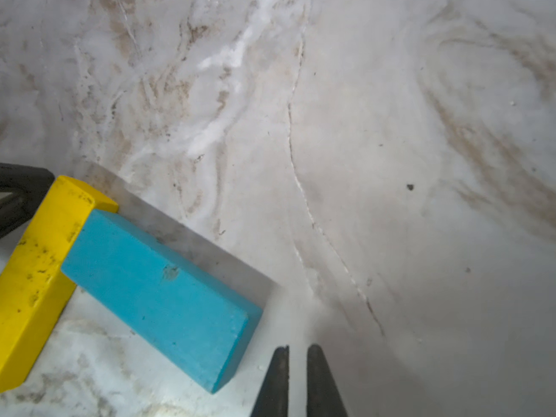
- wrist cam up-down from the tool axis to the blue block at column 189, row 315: up: 0.3 cm
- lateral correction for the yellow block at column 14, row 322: left
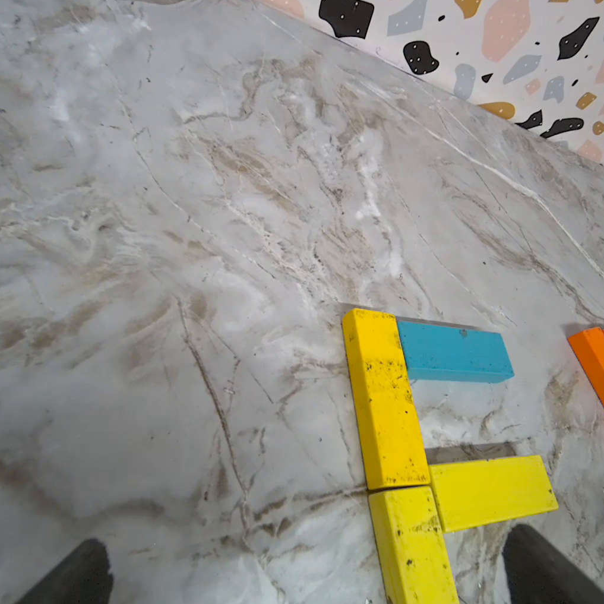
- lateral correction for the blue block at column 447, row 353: right
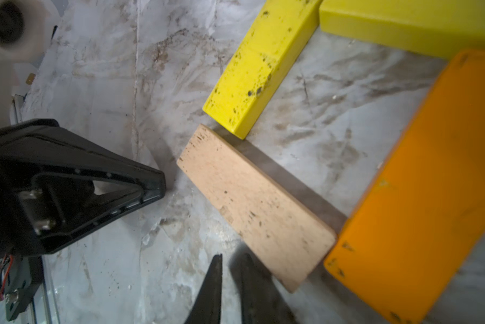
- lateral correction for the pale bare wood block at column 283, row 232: right
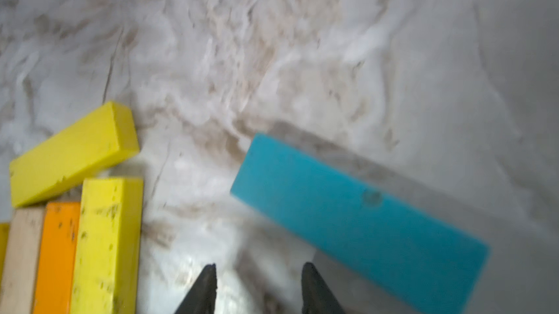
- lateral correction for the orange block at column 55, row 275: left
